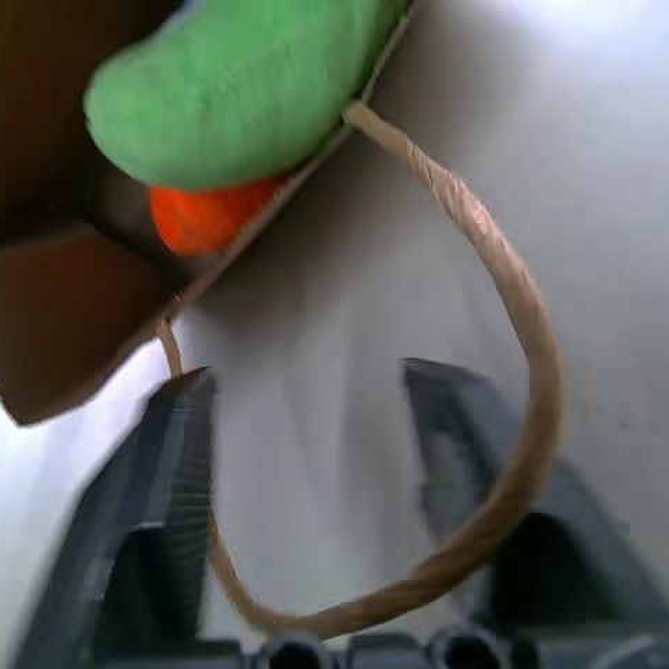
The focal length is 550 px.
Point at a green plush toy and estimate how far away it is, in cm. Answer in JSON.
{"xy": [232, 96], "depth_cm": 14.3}
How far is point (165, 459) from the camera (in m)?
0.070
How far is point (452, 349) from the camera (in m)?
0.129
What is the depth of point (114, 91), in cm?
15.1
